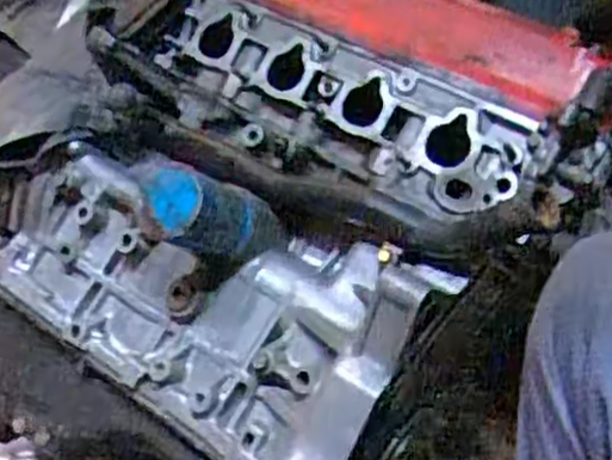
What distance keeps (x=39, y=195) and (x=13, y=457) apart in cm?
32.0

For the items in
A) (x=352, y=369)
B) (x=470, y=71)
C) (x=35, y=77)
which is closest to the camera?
(x=352, y=369)

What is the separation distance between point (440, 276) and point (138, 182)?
31.2cm

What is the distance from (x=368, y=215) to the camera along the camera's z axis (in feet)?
2.328

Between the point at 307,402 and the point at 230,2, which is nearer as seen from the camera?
the point at 307,402

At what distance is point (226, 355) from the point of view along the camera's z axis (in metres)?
0.744

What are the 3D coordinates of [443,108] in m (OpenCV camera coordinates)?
(0.123, -0.109, 0.738)

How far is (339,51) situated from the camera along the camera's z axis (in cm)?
78.6

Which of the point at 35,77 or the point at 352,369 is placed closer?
the point at 352,369

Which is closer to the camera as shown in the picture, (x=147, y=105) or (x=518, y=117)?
(x=518, y=117)

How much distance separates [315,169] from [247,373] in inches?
7.87

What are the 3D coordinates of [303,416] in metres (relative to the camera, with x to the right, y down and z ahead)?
(-0.001, 0.149, 0.678)

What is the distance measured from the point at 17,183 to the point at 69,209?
59mm

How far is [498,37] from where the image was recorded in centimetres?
73.8

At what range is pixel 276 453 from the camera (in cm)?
67.8

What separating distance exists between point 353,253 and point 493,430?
0.987 feet

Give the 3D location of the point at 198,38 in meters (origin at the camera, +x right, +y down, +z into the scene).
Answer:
(-0.110, -0.197, 0.864)

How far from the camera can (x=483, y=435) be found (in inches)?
35.56

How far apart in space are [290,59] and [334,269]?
0.687 ft

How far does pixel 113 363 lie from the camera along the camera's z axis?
0.775 metres

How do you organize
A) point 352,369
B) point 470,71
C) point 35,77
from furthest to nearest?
point 35,77, point 470,71, point 352,369

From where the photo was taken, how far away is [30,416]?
0.829 metres

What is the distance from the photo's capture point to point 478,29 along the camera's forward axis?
2.444ft
